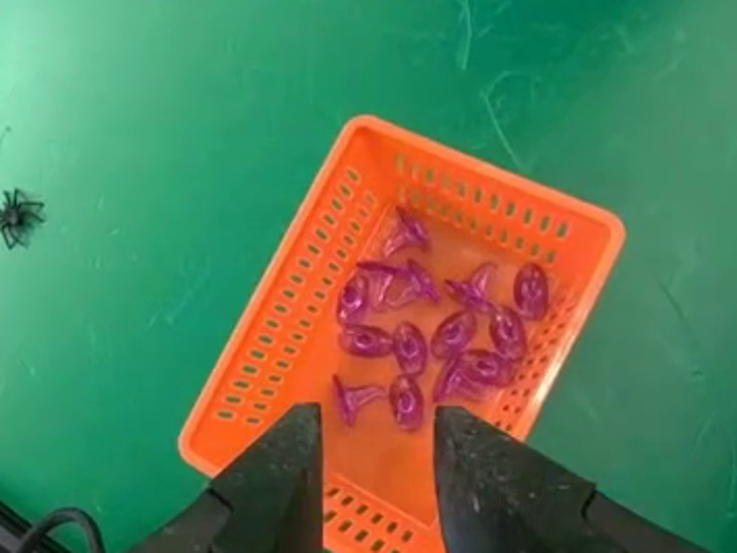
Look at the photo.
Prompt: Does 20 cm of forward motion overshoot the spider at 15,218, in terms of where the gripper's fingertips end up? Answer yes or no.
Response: No.

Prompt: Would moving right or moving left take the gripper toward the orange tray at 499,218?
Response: right

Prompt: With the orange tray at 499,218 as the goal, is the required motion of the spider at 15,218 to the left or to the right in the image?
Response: right

